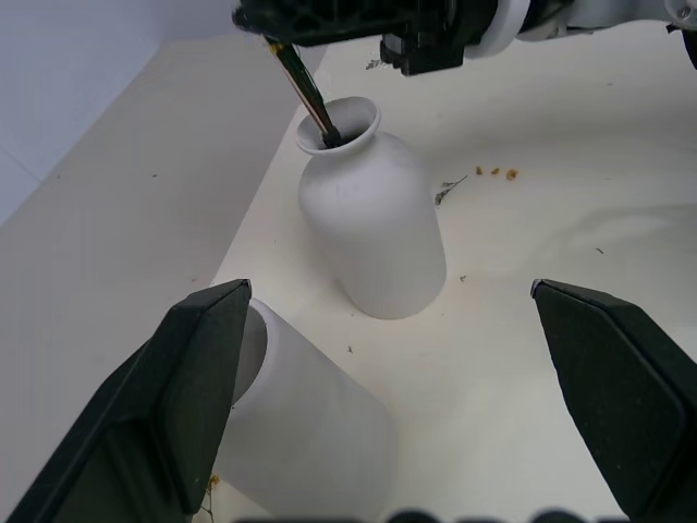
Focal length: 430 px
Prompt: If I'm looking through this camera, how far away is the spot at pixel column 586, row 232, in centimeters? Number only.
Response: 29.5

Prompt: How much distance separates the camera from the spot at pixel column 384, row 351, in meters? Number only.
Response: 0.291

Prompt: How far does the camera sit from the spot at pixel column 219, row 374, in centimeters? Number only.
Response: 8.0

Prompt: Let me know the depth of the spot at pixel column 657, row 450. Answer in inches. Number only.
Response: 2.5

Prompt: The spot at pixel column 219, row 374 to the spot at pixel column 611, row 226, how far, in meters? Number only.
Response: 0.298

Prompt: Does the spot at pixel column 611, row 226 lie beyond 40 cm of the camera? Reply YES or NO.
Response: NO

